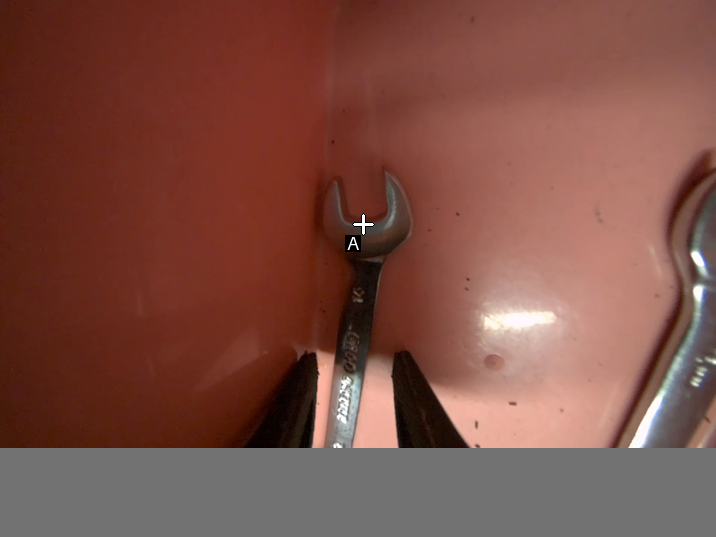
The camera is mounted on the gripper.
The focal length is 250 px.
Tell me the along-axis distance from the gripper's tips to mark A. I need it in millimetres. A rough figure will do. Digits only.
9
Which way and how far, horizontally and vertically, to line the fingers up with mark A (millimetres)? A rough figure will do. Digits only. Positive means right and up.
(3, 51)
